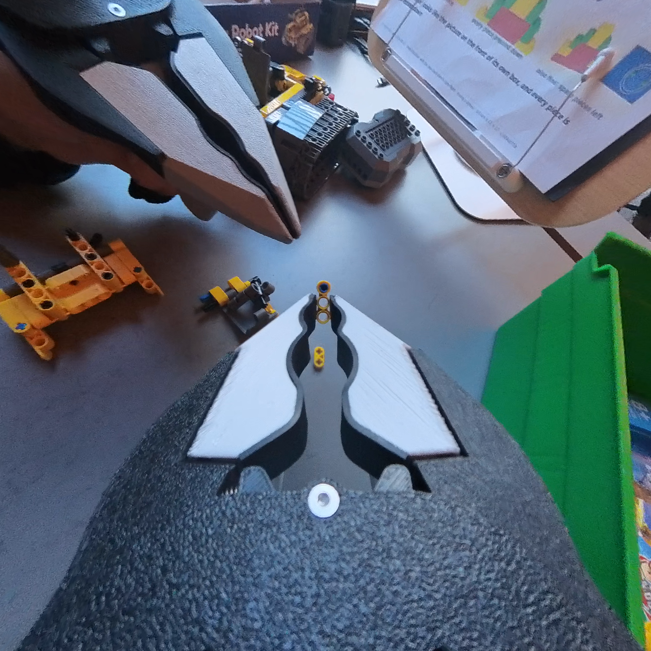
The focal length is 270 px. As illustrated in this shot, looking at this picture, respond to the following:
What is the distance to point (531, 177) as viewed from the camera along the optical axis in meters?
0.232

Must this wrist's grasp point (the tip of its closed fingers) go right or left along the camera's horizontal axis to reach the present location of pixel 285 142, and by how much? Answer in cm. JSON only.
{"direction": "left", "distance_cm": 3.2}

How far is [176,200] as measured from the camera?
23.9 centimetres

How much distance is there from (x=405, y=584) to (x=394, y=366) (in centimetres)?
5.5

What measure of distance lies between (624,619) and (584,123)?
29.9 centimetres

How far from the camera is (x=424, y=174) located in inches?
13.46

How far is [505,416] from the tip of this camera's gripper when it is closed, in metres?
0.139

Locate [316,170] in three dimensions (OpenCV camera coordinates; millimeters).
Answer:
(-9, -161, 284)

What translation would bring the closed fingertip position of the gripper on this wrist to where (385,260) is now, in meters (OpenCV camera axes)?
(0.057, -0.048, 0.108)

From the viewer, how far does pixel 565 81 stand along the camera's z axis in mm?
217

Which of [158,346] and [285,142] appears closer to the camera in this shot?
[158,346]

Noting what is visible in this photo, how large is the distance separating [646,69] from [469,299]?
19.1cm

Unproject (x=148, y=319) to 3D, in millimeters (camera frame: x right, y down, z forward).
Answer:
(-122, -4, 187)

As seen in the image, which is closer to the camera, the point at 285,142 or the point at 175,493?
the point at 175,493

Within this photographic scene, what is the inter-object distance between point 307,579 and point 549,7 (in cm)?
38.9

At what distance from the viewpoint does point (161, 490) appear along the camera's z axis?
2.23 inches

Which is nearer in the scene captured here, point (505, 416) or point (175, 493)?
point (175, 493)

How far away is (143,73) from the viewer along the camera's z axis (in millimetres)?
117

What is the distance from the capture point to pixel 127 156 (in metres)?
0.144

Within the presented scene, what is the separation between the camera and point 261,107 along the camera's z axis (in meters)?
0.243

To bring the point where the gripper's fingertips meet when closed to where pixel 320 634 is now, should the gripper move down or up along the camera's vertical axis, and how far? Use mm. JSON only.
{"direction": "down", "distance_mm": 56}

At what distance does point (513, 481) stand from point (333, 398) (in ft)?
0.446

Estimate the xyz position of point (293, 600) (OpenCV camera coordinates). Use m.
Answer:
(-0.005, 0.040, 0.040)

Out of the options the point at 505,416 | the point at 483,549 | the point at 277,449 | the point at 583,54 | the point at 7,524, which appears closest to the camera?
the point at 483,549

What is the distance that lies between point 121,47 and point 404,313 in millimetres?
227

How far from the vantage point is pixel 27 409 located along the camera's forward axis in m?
0.150

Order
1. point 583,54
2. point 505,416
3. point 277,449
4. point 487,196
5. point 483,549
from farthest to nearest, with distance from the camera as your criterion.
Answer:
point 487,196, point 583,54, point 505,416, point 277,449, point 483,549
